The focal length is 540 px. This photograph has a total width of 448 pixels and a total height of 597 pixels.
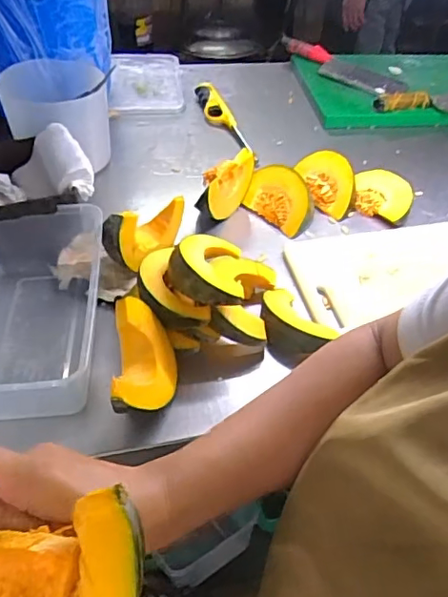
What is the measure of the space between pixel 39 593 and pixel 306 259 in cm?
56.7

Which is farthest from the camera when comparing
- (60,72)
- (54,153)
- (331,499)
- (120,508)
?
(60,72)

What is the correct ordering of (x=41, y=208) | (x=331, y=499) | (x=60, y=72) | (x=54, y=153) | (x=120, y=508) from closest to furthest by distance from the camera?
(x=120, y=508), (x=331, y=499), (x=41, y=208), (x=54, y=153), (x=60, y=72)

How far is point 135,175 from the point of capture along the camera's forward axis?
36.57 inches

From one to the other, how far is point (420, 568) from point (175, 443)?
0.335 metres

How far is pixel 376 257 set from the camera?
738mm

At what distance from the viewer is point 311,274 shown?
0.717 meters

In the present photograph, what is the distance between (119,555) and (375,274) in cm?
55.3

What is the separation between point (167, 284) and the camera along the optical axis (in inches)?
24.45

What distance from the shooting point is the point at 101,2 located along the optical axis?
0.916m

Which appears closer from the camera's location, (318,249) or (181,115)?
(318,249)

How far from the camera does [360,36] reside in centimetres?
230.8

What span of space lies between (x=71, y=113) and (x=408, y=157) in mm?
591

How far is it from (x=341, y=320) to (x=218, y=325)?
0.162 m

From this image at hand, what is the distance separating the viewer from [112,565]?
0.787 feet

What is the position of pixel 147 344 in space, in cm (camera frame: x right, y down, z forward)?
(-7.9, 4.8, 56.1)

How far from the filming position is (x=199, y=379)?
0.597 meters

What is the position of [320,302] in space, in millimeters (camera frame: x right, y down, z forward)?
(124, 5, 681)

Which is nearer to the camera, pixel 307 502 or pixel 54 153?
pixel 307 502

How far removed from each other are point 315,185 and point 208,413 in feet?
1.445

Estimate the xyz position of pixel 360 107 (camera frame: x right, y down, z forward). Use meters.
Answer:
(0.271, -0.378, 1.056)

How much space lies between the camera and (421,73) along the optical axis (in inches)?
48.70

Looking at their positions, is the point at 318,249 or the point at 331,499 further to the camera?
the point at 318,249
